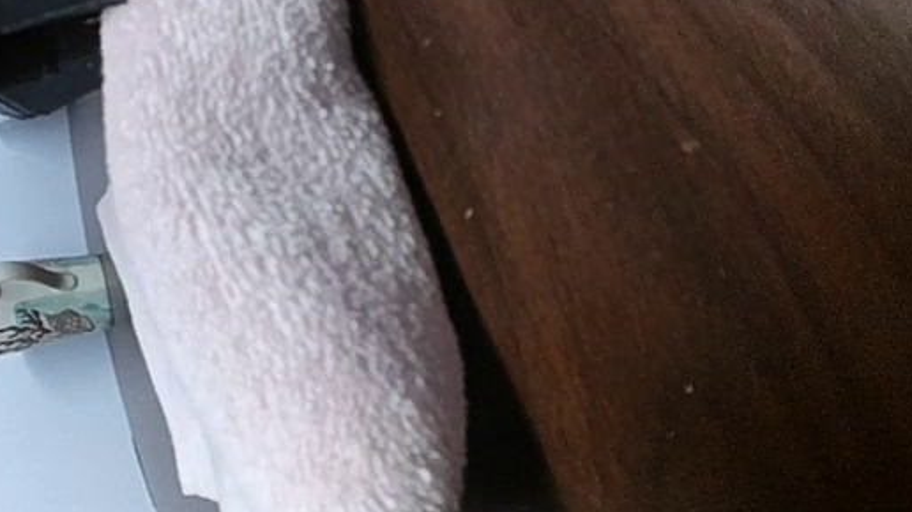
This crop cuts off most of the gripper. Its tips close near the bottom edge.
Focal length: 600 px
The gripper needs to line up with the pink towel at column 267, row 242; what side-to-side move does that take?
left 1.3 cm
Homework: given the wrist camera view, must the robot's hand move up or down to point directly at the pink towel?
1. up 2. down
1.
